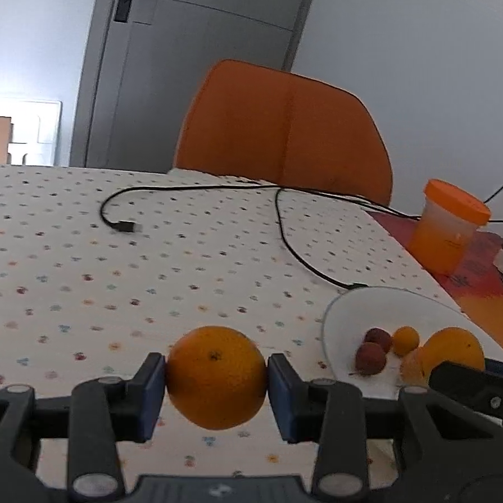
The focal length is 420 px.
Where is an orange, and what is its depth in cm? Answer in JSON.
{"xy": [216, 377], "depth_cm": 13.4}
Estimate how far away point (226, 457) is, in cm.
22.1
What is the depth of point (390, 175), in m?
0.834
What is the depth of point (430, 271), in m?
0.521
